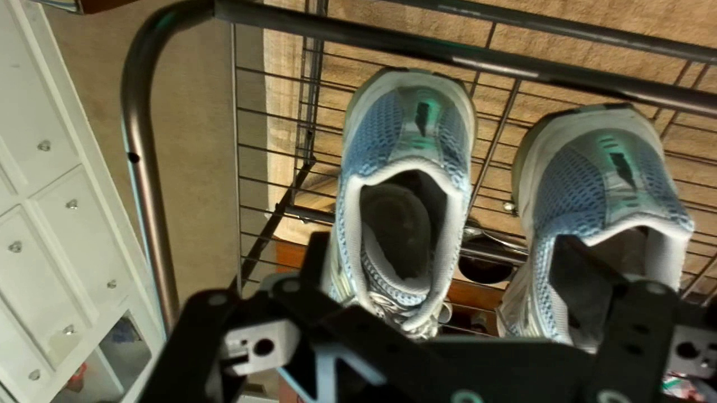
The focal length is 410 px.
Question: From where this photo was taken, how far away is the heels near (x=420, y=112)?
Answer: It's roughly 0.204 meters from the lens.

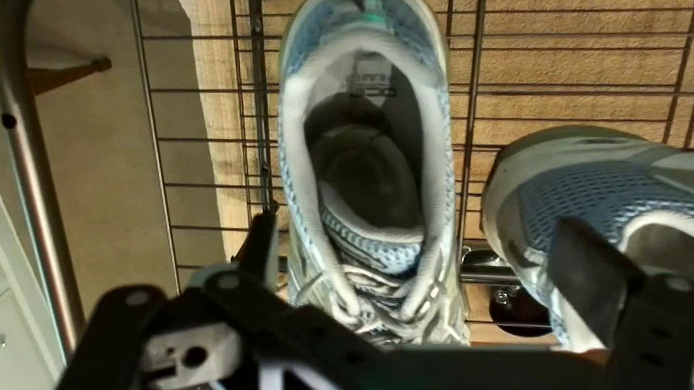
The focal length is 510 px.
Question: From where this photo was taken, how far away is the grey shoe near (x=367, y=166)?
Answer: It's roughly 0.254 meters from the lens.

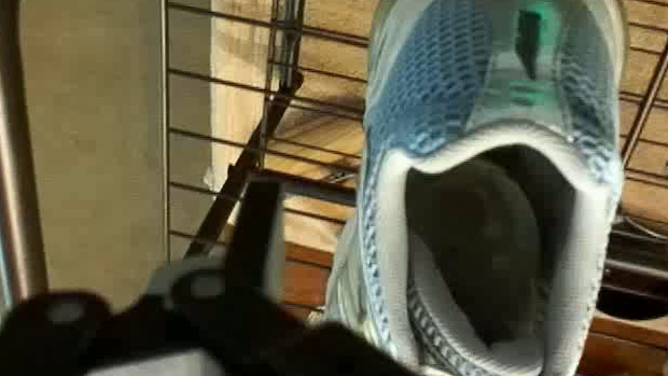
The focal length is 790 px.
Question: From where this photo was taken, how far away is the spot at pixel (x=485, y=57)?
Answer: It's roughly 0.200 meters from the lens.

